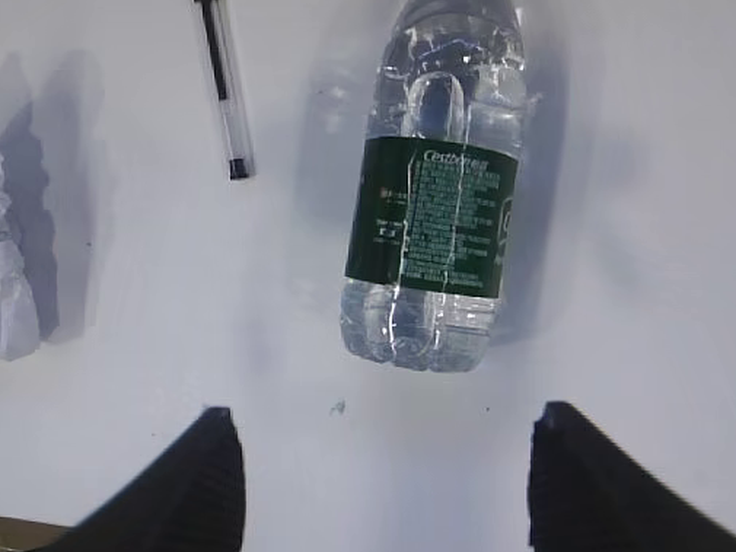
[request] Measure the surface at (37, 21) to the surface at (126, 460), straight line. Measure in cm.
[reply] ~21.8 cm
[request] Can you estimate how far the surface at (400, 372) is from the surface at (280, 478)? Measure in cm.
[reply] ~7.6 cm
[request] Out of the surface at (400, 372) and the surface at (376, 326), which one is the farther away?
[reply] The surface at (400, 372)
[request] Depth to the surface at (37, 21), please. Measure in cm.
[reply] ~35.6 cm
[request] Need depth of the surface at (280, 478) from the camera. Measure in cm.
[reply] ~33.1 cm
